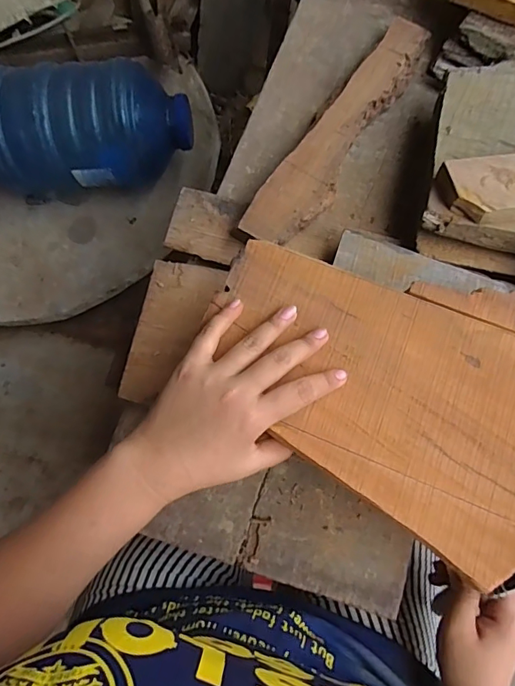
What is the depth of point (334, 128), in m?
0.503
